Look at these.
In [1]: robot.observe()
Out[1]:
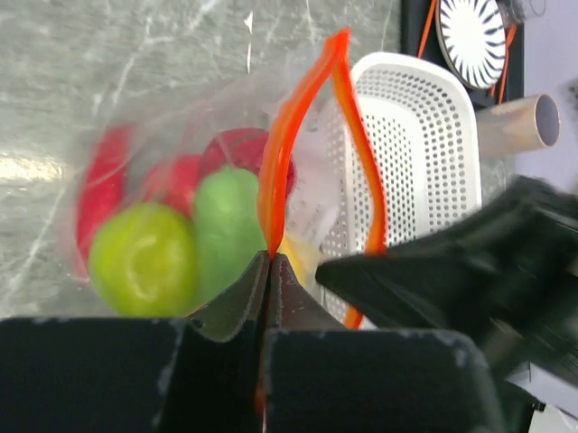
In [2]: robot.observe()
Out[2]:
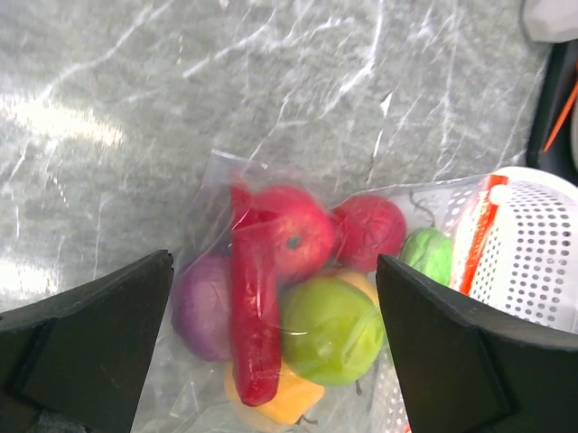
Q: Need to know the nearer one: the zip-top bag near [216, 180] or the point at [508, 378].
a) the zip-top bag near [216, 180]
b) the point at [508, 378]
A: b
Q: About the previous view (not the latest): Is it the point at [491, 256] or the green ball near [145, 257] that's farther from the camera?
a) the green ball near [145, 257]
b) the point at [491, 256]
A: a
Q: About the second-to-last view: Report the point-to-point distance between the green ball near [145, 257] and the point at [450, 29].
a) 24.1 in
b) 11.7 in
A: a
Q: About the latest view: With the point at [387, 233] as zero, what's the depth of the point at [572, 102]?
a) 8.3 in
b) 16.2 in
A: a
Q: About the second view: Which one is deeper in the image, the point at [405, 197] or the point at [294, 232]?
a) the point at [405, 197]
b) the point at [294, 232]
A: a
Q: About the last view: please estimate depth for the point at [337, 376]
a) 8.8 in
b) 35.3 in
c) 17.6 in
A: a
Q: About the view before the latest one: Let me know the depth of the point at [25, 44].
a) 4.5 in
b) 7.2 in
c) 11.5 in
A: c
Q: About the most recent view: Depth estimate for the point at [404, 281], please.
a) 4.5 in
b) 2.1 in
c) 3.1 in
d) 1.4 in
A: a
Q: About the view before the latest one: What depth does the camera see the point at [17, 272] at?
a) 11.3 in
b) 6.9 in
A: a
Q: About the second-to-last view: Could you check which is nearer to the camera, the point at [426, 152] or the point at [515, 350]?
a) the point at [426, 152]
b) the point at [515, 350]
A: b
